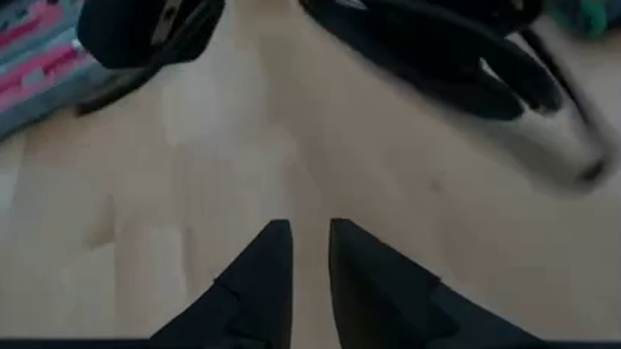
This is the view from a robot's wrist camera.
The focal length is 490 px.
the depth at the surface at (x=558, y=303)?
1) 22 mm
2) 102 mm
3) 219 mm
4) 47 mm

3

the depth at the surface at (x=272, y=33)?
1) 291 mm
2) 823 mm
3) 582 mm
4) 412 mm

4

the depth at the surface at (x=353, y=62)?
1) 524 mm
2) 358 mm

2

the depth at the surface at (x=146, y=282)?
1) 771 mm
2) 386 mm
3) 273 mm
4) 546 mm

3

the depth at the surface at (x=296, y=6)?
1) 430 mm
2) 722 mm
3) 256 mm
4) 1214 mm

1

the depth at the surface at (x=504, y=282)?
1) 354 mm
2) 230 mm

2

